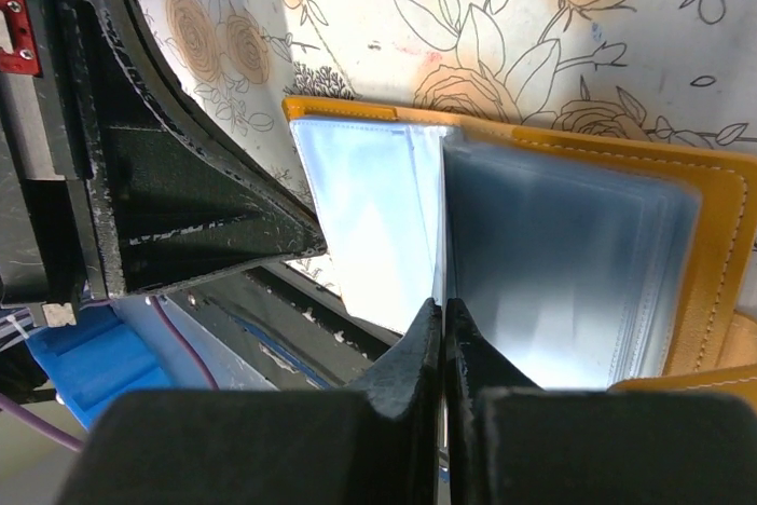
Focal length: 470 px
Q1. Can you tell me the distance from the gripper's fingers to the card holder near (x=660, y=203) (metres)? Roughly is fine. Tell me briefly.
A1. roughly 0.07 meters

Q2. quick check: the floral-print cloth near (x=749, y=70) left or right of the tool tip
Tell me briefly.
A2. Right for the floral-print cloth.

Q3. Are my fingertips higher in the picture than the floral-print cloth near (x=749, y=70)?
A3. No.

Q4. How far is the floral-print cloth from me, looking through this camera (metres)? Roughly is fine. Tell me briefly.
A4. It's 0.09 meters away.

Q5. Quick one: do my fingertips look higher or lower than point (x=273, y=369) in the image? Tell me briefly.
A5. In the image, the fingertips appear higher than point (x=273, y=369).

